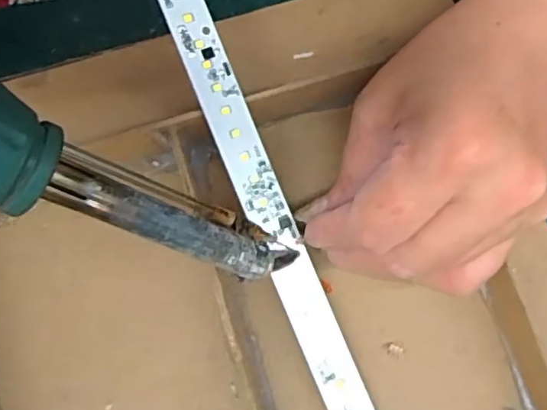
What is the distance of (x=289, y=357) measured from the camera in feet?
0.857

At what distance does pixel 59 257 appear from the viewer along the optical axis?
0.270 meters

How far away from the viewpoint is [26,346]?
26.4cm

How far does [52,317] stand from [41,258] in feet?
0.085

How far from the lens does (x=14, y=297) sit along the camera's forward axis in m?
0.268

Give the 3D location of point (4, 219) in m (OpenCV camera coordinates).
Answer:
(-0.118, 0.005, 0.272)

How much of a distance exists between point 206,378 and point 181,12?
15.2 centimetres

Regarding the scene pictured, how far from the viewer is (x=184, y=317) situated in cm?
26.6

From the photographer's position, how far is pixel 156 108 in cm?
27.9

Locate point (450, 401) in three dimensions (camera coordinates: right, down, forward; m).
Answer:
(0.075, 0.082, 0.256)

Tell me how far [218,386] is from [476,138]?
0.152 m

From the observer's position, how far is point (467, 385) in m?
0.256

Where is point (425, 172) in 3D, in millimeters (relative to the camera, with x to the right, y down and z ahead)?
(47, -10, 180)

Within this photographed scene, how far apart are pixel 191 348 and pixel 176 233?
8.9 centimetres

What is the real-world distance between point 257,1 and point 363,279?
0.147 metres

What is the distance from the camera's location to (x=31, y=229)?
0.271 metres

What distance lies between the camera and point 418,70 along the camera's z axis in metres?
0.200

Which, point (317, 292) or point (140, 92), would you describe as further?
point (140, 92)

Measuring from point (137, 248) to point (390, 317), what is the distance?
0.116m
